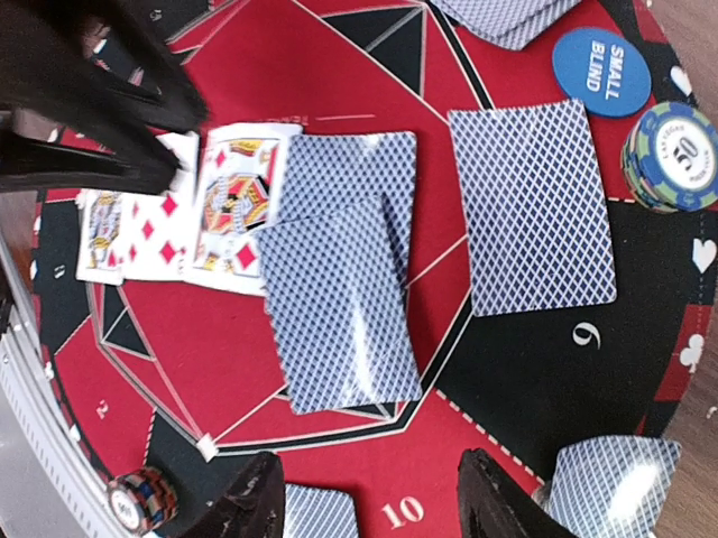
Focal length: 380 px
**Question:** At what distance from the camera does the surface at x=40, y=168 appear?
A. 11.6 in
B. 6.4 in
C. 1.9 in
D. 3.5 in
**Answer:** D. 3.5 in

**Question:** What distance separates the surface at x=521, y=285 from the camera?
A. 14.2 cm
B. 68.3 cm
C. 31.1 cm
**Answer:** A. 14.2 cm

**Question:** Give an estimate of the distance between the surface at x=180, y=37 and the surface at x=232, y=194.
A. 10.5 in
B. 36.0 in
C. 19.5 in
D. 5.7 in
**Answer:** D. 5.7 in

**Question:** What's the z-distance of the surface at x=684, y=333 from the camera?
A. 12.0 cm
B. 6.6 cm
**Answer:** A. 12.0 cm

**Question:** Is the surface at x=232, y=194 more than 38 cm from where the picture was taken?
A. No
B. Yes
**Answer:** A. No

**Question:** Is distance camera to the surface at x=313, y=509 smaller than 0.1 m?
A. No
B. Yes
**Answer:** A. No

